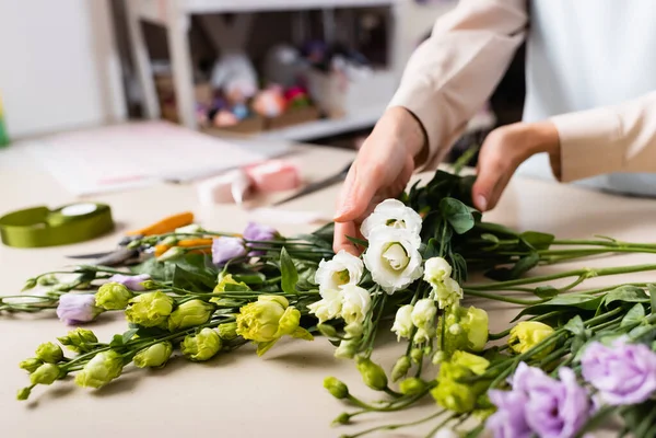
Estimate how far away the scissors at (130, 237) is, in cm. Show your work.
Edges: (73, 258), (191, 212)
True span parallel to the image plane ≈ 13.7 cm
Span in the image = √((191 − 73)² + (258 − 212)²) = 127 px
Focal length ≈ 610 px
Depth = focal length × true span ÷ span in the image = 610 × 13.7 ÷ 127 = 65.8 cm
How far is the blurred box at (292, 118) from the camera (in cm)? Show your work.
Edges: (264, 123), (319, 110)
True span parallel to the image plane ≈ 13.9 cm
Span in the image = √((319 − 264)² + (123 − 110)²) = 57 px
Depth = focal length × true span ÷ span in the image = 610 × 13.9 ÷ 57 = 148.8 cm
